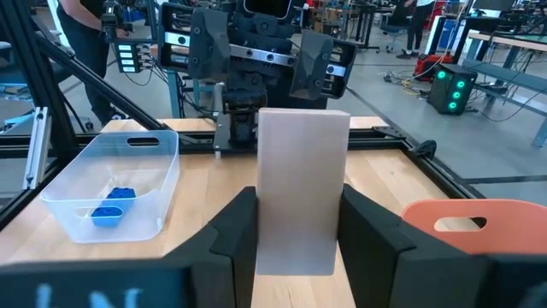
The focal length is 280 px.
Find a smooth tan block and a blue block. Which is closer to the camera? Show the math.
Smooth tan block: at (302, 135), depth ≈ 9.2 cm
Blue block: at (107, 215), depth ≈ 35.2 cm
Depths: 9.2 < 35.2
Closer to the camera: smooth tan block
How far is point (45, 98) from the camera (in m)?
0.50
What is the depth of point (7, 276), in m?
0.03
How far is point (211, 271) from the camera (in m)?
0.05
